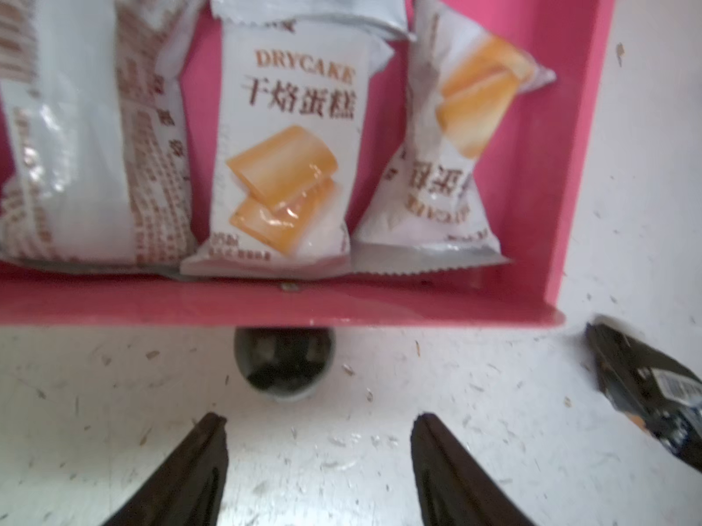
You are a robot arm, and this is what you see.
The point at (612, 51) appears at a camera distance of 24 centimetres.
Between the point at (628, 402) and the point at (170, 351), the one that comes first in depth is the point at (170, 351).
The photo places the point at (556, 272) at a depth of 10 centimetres.
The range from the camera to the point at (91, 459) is 10 centimetres.
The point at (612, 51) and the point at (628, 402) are 23 centimetres apart.
